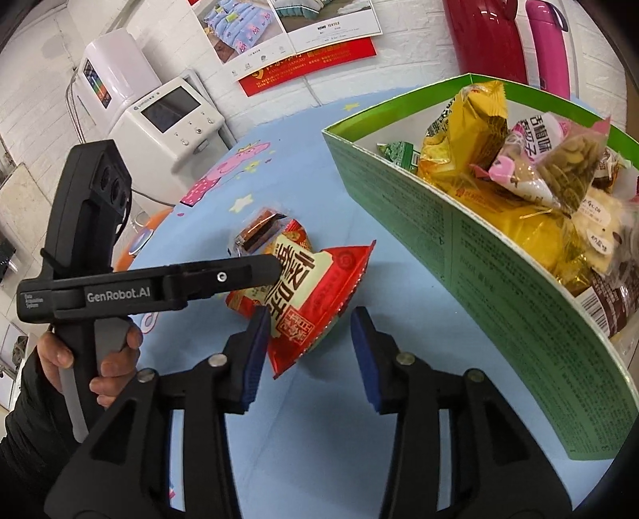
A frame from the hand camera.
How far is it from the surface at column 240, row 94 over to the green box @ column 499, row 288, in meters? The surface at column 240, row 94 and the green box @ column 499, row 288 are 0.71m apart.
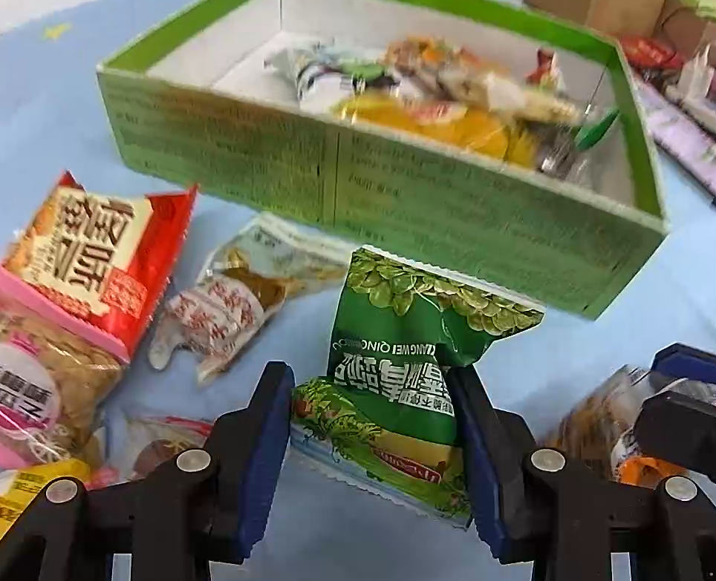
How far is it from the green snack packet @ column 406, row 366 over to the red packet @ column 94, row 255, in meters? The green snack packet @ column 406, row 366 and the red packet @ column 94, row 255 are 0.14m apart.
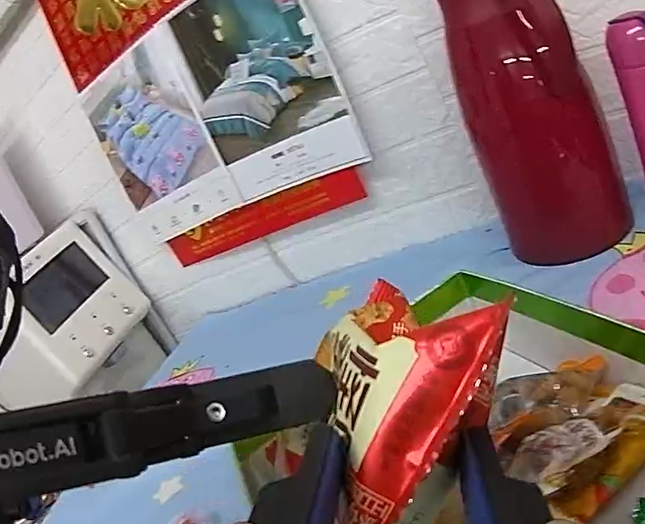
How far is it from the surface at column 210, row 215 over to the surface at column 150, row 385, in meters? The surface at column 210, row 215 and the surface at column 150, row 385 are 0.27m apart.
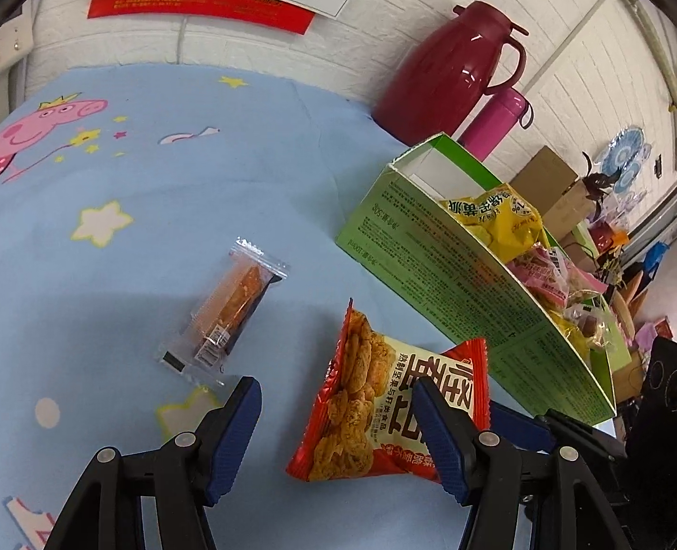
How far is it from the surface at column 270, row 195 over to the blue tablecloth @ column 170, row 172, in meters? The surface at column 270, row 195 and the blue tablecloth @ column 170, row 172 are 0.08m apart.
